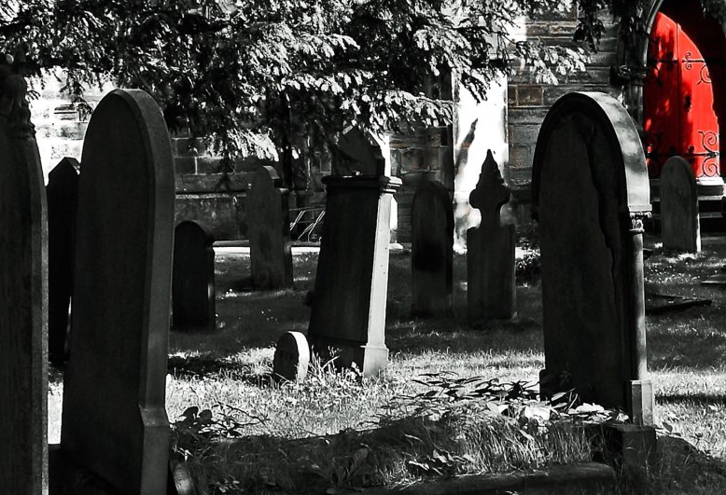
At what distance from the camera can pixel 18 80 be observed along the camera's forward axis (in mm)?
3544

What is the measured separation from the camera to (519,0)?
8858 mm

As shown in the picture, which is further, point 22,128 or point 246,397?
point 246,397

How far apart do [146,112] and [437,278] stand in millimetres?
6701

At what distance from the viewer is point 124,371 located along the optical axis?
462 cm

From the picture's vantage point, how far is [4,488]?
11.3 ft

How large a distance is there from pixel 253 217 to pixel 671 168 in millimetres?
5961

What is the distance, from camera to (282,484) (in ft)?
15.5

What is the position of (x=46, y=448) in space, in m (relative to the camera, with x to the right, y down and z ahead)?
(-0.87, 0.55, 3.44)

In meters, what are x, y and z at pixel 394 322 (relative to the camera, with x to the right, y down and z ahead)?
(0.28, 0.66, 10.96)

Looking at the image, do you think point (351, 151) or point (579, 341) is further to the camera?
point (351, 151)

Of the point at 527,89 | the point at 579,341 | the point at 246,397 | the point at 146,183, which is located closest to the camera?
the point at 146,183

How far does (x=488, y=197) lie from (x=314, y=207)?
350 inches

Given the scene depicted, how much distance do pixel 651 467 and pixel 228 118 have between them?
4098mm

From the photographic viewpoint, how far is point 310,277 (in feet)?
46.3

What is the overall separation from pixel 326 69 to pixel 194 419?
3570mm

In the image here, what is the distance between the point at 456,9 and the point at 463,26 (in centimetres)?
26

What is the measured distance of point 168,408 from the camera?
6904mm

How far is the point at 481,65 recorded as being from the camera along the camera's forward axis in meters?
9.17

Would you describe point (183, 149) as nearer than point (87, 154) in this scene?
No

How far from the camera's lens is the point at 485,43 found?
905 cm

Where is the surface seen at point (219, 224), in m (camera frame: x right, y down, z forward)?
(-2.22, -0.36, 19.39)

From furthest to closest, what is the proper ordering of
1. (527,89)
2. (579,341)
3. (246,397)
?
(527,89), (246,397), (579,341)
